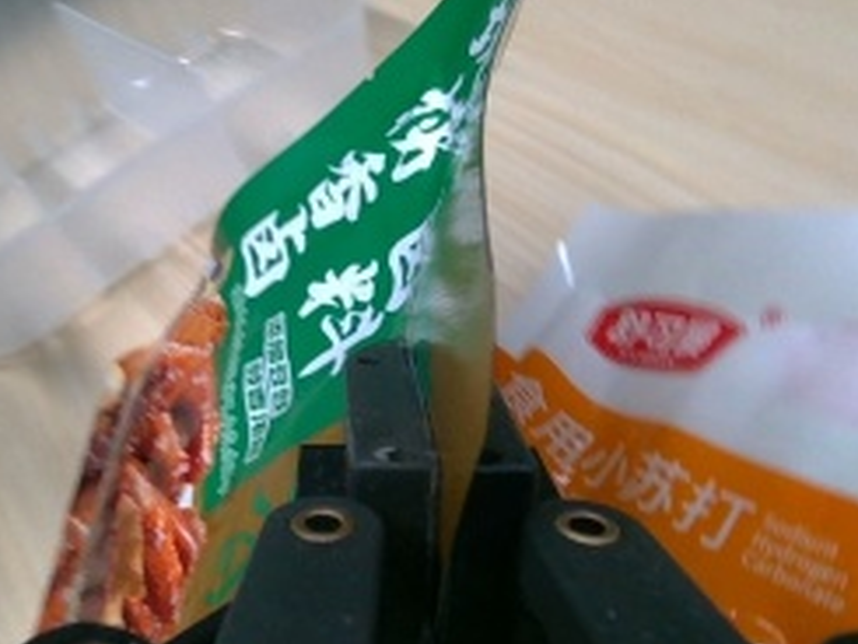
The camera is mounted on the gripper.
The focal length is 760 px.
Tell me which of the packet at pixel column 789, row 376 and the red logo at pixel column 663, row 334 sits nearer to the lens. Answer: The packet.
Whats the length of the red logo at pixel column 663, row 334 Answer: 0.038 meters.
